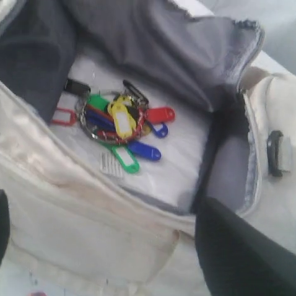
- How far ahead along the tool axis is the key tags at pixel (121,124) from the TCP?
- about 277 millimetres
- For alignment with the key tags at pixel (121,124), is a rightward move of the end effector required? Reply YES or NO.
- YES
